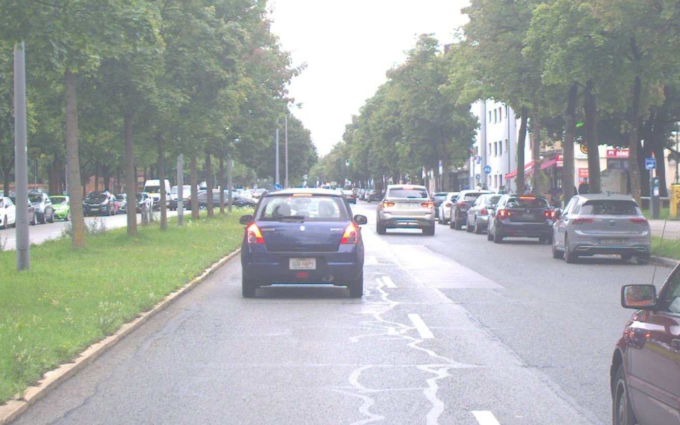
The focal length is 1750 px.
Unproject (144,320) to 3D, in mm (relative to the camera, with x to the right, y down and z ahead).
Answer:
(-2025, 1113, 18128)

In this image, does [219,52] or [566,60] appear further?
[566,60]

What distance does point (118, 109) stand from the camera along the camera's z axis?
39011mm

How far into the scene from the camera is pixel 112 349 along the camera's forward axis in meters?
15.2

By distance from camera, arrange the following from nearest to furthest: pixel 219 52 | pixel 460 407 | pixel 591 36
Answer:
pixel 460 407, pixel 219 52, pixel 591 36

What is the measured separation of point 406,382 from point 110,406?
2711mm

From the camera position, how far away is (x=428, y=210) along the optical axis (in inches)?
2231

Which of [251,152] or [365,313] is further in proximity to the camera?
[251,152]

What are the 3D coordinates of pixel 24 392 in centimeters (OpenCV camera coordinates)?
(-209, 118, 1159)

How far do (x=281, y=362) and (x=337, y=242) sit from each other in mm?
8099

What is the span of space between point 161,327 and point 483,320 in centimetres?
381

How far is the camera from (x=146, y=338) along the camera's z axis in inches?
675

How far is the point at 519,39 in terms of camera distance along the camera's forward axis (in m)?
52.4

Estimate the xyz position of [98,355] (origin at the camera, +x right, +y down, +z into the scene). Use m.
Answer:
(-2.03, 1.20, 14.70)

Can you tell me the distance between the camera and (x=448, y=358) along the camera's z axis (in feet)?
49.4

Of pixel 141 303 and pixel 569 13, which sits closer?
pixel 141 303

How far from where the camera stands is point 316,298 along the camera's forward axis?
77.1ft

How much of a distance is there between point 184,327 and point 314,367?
3837 mm

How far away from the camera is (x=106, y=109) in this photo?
38.5m

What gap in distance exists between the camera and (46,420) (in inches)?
443

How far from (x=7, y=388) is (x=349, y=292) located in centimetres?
1365

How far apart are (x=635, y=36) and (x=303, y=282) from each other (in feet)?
73.3

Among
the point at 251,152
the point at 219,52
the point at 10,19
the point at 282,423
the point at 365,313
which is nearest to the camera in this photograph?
the point at 282,423
